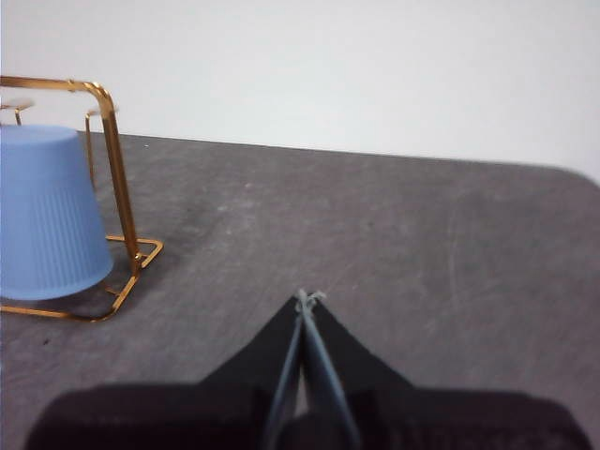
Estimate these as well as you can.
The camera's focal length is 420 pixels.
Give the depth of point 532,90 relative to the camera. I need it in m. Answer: 0.697 m, roughly.
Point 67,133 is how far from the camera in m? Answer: 0.289 m.
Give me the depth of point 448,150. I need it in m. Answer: Close to 0.750 m.
